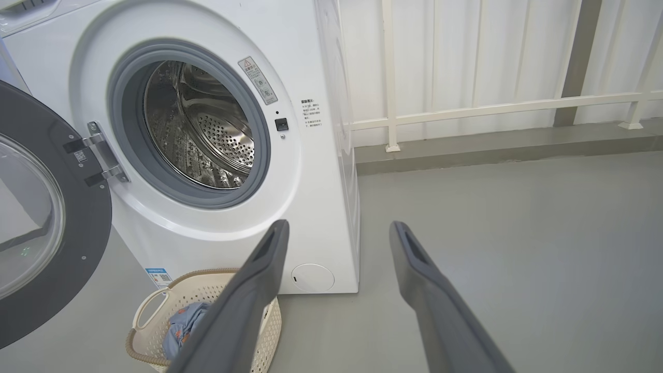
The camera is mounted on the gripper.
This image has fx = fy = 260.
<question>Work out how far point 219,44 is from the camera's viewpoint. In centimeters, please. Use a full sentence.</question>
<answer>Point 219,44 is at a depth of 40.4 centimeters.</answer>
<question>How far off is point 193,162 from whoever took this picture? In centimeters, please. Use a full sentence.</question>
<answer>In this image, the depth of point 193,162 is roughly 64.7 centimeters.</answer>
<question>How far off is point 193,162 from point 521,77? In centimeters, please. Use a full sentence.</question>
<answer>Going straight from point 521,77 to point 193,162 covers 132.2 centimeters.</answer>
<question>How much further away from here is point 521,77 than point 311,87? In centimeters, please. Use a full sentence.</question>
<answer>Subtracting the depth of point 311,87 from that of point 521,77 gives 68.6 centimeters.</answer>
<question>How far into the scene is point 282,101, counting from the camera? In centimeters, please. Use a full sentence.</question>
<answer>Point 282,101 is at a depth of 43.7 centimeters.</answer>
